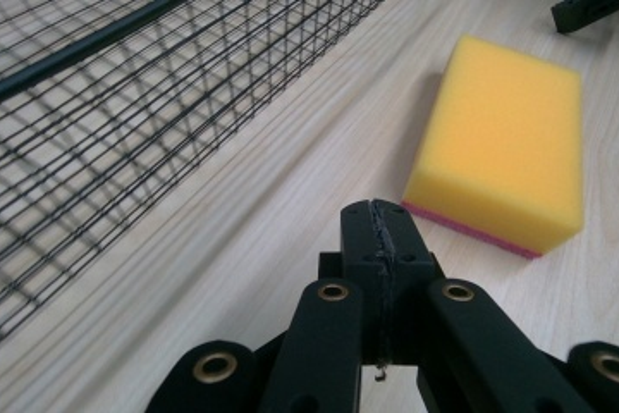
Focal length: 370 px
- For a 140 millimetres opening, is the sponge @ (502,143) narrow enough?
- Yes.
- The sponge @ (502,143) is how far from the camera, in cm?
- 16.8 centimetres.
